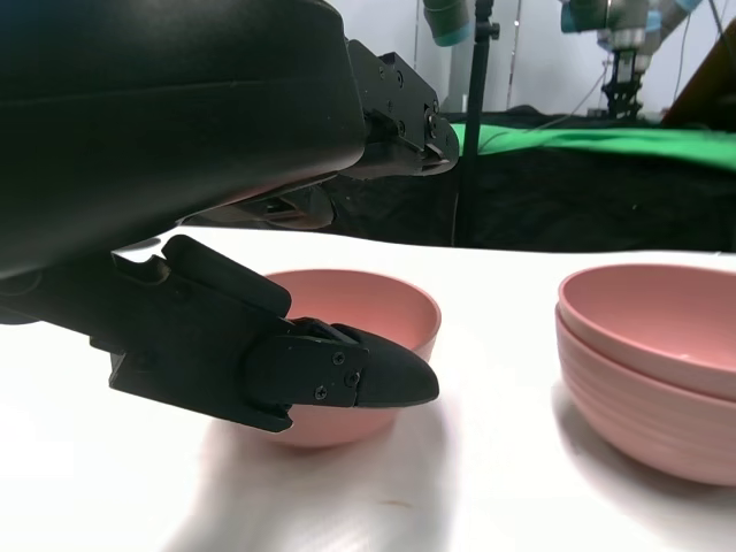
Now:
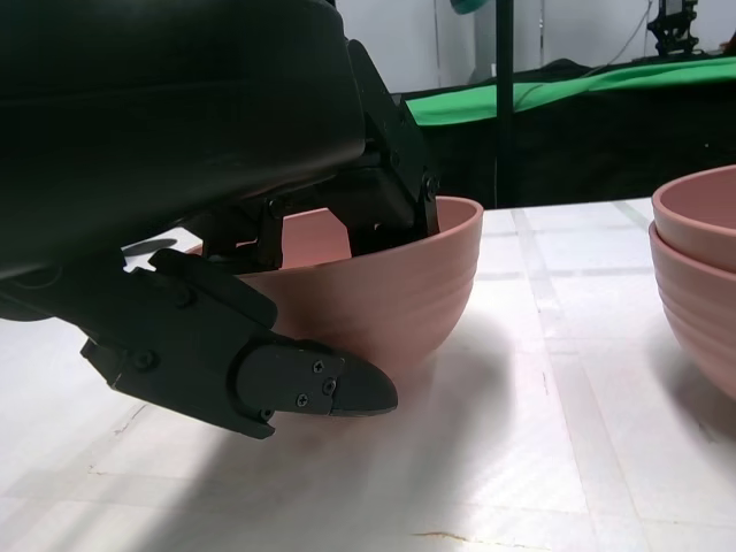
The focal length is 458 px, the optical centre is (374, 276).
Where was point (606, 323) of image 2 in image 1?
[526, 363]
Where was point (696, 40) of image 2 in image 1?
[640, 106]
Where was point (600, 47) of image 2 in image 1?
[562, 96]
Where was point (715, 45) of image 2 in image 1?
[658, 108]
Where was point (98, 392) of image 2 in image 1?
hidden
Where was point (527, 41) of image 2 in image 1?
[497, 78]
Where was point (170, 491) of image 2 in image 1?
[207, 463]
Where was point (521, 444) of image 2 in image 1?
[455, 447]
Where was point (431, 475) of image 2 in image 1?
[393, 464]
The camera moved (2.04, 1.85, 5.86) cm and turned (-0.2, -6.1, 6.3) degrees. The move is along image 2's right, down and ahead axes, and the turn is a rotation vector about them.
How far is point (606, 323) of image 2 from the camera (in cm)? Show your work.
Match in image 1: (526, 363)
Lens distortion: small
With the camera's turn undone = (526, 363) rotated by (0.2, 6.1, -6.3) degrees = (591, 344)
Shift in y = 344 - 323 = 21 px
Pixels from centre = 344 - 276 = 68 px
Depth = (focal length * move down - pixels from centre * move ahead) / shift = (458 * 1.85 - 68 * 5.86) / 21 = (847.3 - 398.48) / 21 = 448.82 / 21 = 21.4 cm
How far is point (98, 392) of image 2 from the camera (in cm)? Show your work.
Match in image 1: hidden, so can't triangulate
Depth by eye ~ 18.9 cm
